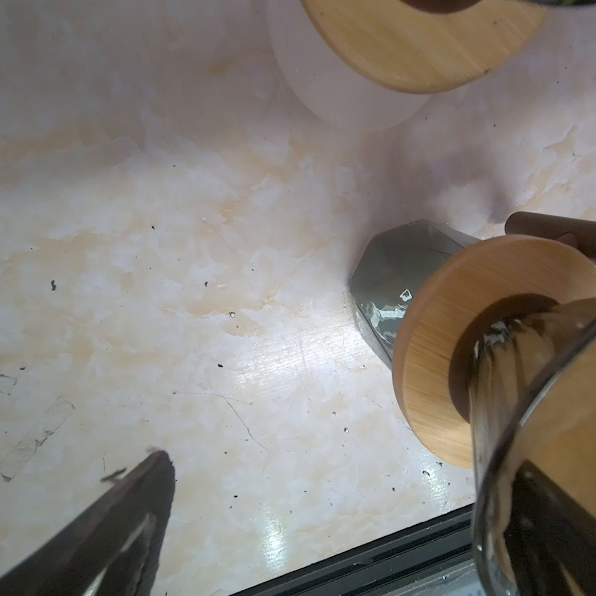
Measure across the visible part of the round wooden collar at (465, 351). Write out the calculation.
Physical size ≈ 9.0 cm
Edges: (409, 424), (553, 240)
Size in the image = sqrt((553 - 409)^2 + (424 - 240)^2) = 234 px
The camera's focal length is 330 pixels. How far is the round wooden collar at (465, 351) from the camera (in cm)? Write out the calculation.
Distance = focal length * physical size / size in the image = 330 * 9.0 / 234 = 12.7 cm
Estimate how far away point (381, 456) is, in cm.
27.8
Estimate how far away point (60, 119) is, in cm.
17.7
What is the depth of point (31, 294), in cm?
19.6
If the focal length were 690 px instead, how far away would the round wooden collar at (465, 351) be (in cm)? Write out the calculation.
Distance = focal length * physical size / size in the image = 690 * 9.0 / 234 = 26.5 cm
